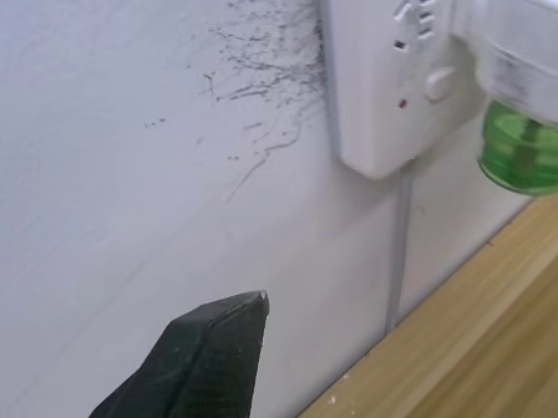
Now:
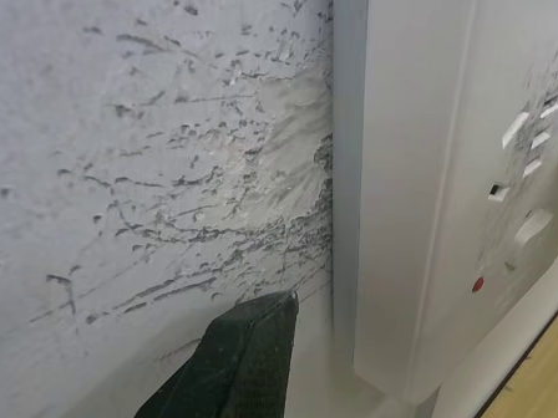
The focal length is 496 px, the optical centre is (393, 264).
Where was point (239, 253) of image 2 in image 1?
[278, 79]
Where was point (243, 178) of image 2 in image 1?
[279, 39]
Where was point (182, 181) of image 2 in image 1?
[252, 38]
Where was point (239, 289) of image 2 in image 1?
[278, 99]
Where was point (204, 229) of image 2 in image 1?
[262, 63]
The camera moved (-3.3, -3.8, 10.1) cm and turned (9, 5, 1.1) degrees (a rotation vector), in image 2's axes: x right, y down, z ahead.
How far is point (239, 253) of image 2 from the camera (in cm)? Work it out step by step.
In image 1: (278, 79)
Lens distortion: small
With the camera's turn undone = (278, 79) rotated by (-9, -5, -1.1) degrees = (235, 163)
Shift in y = 163 - 253 = -90 px
Pixels from centre = 163 - 264 = -101 px
Depth = (focal length × move down - pixels from centre × move ahead) / shift = (496 × (-3.8) - (-101) × 10.1) / (-90) = (-1884.8 - (-1020.1)) / (-90) = -864.7 / (-90) = 9.6 cm
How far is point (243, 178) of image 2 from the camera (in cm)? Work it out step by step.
In image 1: (279, 39)
Lens distortion: small
With the camera's turn undone = (279, 39) rotated by (-9, -5, -1.1) degrees = (237, 126)
Shift in y = 126 - 178 = -52 px
Pixels from centre = 126 - 264 = -138 px
Depth = (focal length × move down - pixels from centre × move ahead) / shift = (496 × (-3.8) - (-138) × 10.1) / (-52) = (-1884.8 - (-1393.8)) / (-52) = -491 / (-52) = 9.4 cm
